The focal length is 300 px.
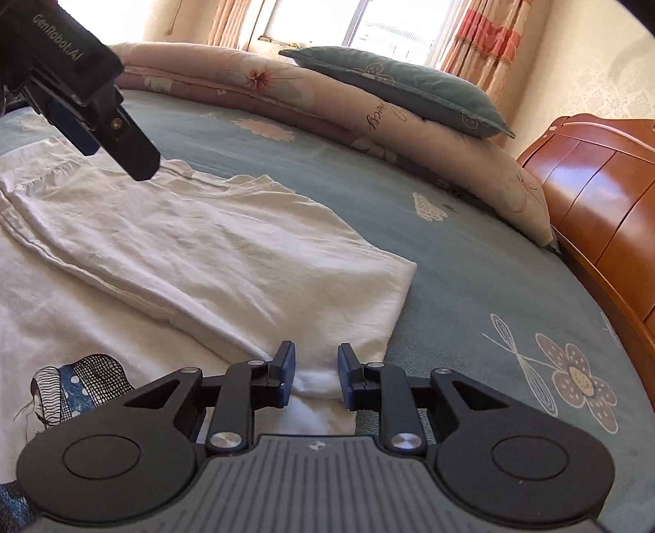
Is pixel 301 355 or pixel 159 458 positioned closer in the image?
pixel 159 458

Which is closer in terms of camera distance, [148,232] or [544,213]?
[148,232]

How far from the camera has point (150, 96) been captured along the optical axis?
0.679 m

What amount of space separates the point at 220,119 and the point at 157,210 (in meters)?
0.469

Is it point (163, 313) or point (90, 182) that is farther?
point (90, 182)

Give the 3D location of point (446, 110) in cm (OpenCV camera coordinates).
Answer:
(35.0, -46.2, 67.4)

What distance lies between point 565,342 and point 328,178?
416 millimetres

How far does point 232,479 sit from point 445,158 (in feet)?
2.598

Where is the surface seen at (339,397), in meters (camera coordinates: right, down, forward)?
(0.010, 0.052, 0.130)

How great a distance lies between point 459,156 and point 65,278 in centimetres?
80.1

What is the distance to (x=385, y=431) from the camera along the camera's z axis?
6.1 cm

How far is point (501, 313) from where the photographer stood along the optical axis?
28.8cm

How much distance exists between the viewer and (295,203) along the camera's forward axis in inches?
11.91

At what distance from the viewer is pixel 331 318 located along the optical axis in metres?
0.167

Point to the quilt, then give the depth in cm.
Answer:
(385, 115), 66.0 cm

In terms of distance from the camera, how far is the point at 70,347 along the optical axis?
0.370 ft

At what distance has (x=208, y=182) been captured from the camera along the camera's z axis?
30.2cm

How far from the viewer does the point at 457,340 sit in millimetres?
222
